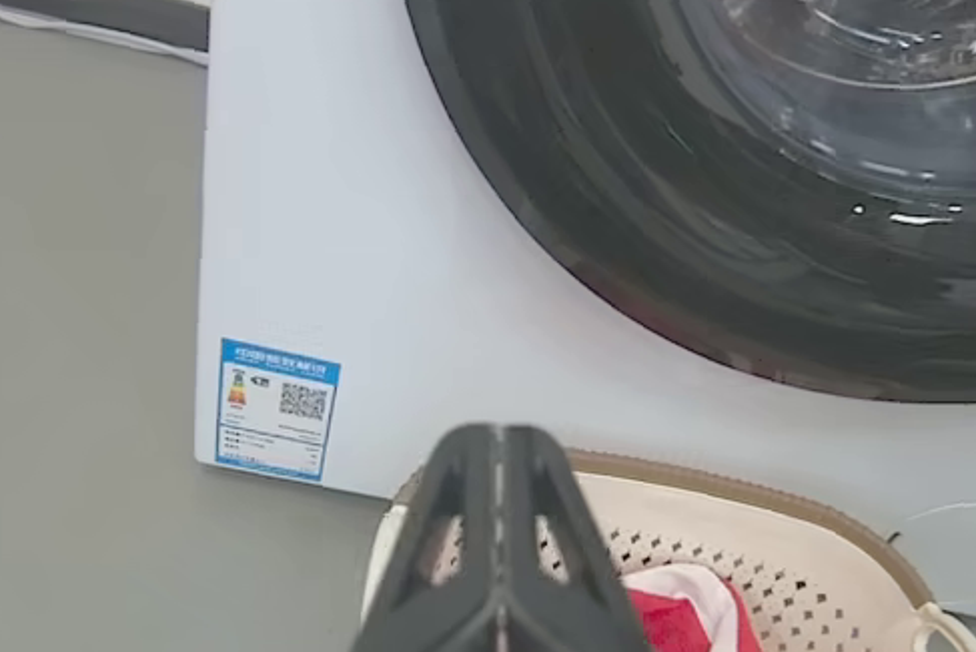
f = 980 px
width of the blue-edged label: 7.0 cm
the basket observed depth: 54.7 cm
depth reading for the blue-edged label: 57.9 cm
